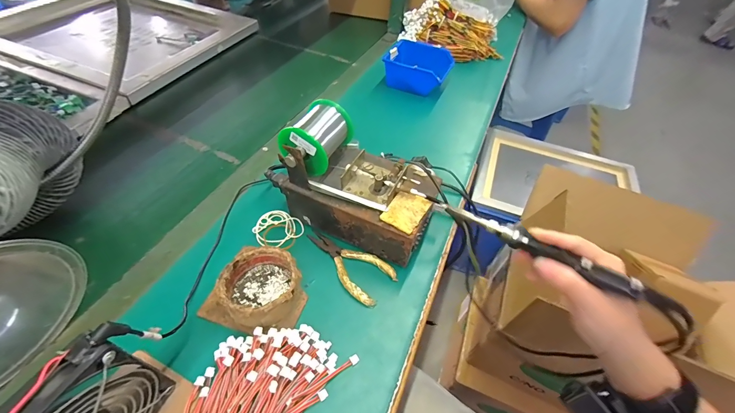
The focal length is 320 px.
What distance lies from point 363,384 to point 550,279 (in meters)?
0.21

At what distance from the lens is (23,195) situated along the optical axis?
0.964ft

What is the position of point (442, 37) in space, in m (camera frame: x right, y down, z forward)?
(0.188, -0.422, 0.791)

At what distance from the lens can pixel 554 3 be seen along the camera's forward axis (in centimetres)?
95.5

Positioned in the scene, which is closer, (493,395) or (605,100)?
(493,395)

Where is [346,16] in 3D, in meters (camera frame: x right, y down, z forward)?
(-0.065, -0.594, 0.990)

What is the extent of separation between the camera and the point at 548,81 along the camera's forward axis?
1.18 meters

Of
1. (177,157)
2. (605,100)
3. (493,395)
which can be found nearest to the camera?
(177,157)

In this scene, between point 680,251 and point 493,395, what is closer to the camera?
point 493,395

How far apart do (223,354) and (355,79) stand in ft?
1.98

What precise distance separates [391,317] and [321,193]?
16.9 centimetres

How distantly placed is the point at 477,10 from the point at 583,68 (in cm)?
52.5

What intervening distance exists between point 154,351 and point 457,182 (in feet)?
1.47

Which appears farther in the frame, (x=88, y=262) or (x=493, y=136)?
(x=493, y=136)

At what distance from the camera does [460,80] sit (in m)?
0.74

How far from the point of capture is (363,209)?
0.38 metres

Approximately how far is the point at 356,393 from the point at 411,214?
19.6 cm

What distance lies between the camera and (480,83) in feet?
2.39

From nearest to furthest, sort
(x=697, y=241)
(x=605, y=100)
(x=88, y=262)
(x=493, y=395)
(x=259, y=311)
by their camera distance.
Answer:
(x=259, y=311) < (x=88, y=262) < (x=493, y=395) < (x=697, y=241) < (x=605, y=100)

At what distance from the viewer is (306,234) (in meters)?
0.44

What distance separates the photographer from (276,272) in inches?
15.45

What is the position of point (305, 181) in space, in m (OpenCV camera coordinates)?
(-0.075, -0.030, 0.386)

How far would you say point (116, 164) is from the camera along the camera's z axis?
1.697 ft
